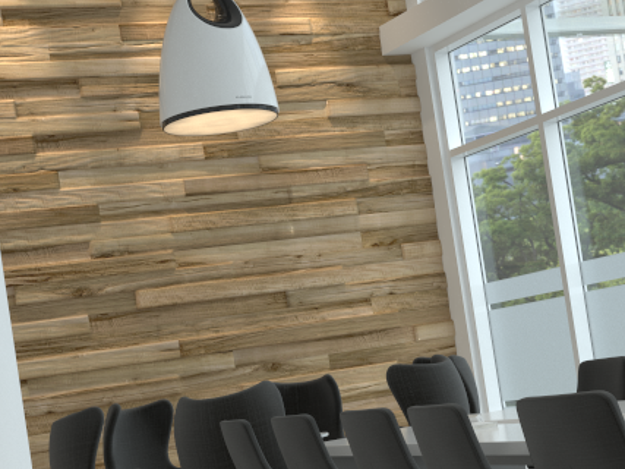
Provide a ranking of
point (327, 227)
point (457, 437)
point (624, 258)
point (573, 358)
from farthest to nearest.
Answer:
point (327, 227) > point (573, 358) > point (624, 258) > point (457, 437)

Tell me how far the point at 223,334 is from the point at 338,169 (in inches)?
81.9

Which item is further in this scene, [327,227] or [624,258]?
[327,227]

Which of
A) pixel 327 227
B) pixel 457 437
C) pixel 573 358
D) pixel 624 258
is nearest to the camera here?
pixel 457 437

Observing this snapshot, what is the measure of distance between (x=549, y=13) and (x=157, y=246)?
4.25 m

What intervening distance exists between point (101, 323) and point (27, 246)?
0.96 metres

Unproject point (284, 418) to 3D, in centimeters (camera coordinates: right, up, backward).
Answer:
(-13, -87, -614)

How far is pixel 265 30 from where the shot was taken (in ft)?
43.0

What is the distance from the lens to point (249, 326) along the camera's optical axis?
41.4ft

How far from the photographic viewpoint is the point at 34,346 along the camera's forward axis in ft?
39.0

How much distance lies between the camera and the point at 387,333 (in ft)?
43.1

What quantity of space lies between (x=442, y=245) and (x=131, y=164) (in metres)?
3.30

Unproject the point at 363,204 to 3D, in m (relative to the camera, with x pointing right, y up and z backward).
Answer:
(0.52, 0.30, -13.24)

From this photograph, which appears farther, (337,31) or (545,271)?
(337,31)

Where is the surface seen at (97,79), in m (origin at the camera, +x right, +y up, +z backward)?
(-2.00, 1.43, -12.46)

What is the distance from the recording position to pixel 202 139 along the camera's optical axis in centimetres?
1276

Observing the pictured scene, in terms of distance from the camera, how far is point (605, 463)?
3.87m

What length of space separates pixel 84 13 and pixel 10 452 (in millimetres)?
9937

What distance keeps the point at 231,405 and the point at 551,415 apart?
424cm

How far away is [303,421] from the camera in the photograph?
6015 millimetres

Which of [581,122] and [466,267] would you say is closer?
[581,122]

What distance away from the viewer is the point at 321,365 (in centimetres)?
1283

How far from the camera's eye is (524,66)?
40.8 ft
